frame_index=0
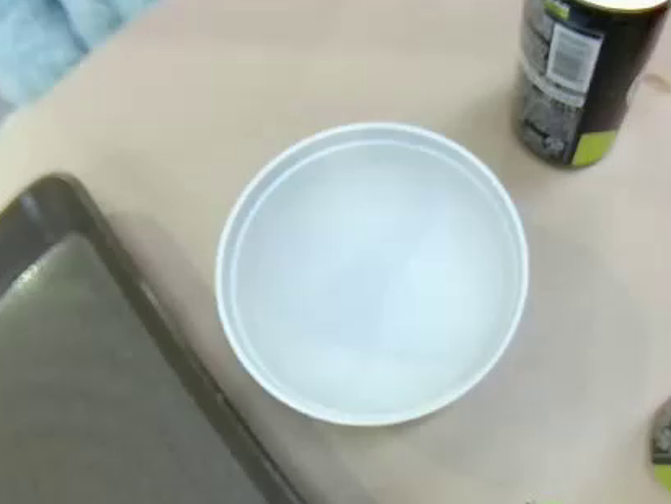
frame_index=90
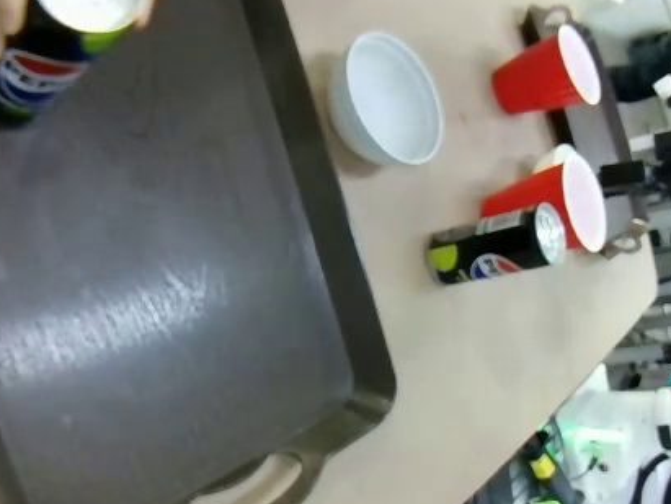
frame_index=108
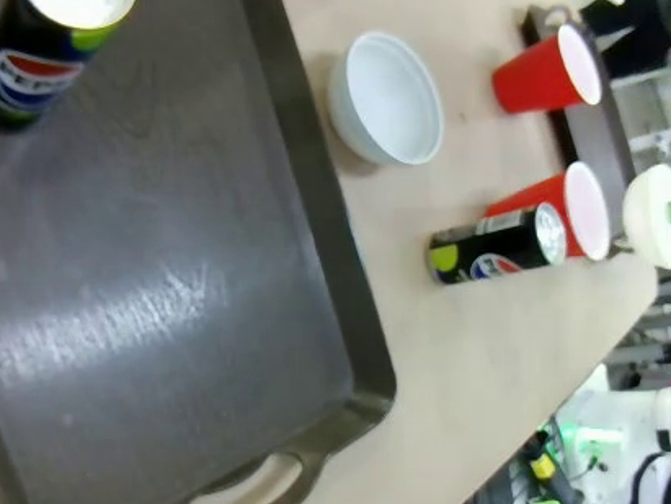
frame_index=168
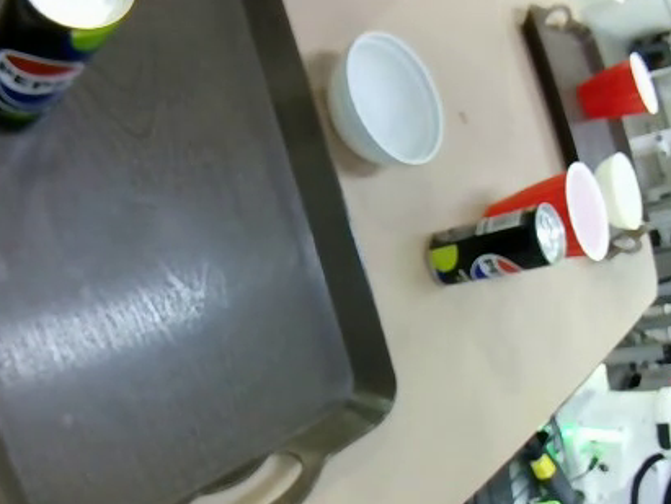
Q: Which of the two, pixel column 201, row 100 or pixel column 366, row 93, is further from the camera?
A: pixel column 366, row 93
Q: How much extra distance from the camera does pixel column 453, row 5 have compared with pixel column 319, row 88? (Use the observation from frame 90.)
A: 19.4 centimetres
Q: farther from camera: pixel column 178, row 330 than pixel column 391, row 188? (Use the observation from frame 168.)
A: no
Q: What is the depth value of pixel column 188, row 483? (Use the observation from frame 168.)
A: 32.4 centimetres
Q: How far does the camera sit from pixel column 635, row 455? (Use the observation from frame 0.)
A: 21.2 centimetres
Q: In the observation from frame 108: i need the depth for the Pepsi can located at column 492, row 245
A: 48.0 centimetres
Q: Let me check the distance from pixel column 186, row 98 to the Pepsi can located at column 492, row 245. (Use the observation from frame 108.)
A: 26.8 centimetres
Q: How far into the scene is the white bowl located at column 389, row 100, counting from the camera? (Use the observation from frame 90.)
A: 51.3 centimetres
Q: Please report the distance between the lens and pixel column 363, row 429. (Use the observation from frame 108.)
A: 40.3 centimetres
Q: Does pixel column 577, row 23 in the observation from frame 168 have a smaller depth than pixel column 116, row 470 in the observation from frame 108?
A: no
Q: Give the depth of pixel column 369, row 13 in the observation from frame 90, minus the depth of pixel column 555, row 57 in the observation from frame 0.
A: 35.3 centimetres
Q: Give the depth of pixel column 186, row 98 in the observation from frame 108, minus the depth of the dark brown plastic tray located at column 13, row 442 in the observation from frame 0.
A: 11.9 centimetres
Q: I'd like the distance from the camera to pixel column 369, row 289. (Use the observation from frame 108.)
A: 42.4 centimetres
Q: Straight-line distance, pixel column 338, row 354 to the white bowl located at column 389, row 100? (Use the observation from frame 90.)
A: 23.1 centimetres
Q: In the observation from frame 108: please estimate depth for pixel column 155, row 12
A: 37.0 centimetres
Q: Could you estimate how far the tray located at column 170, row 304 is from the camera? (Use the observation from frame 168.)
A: 34.0 centimetres
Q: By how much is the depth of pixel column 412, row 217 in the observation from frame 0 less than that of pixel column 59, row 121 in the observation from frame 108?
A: 5.9 centimetres
